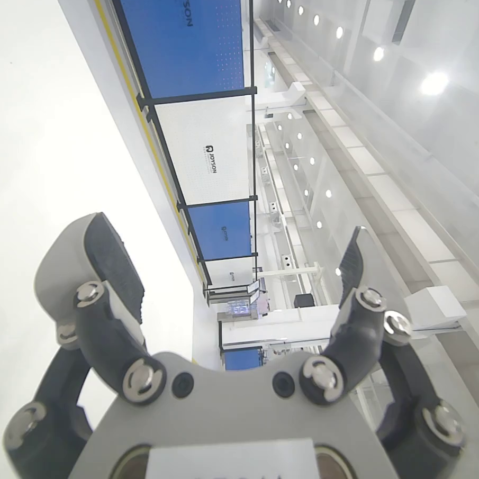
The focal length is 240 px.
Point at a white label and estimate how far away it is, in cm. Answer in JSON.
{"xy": [269, 458], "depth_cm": 4.5}
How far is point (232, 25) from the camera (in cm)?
185.4
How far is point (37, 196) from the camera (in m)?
0.259
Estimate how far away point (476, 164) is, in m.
2.782
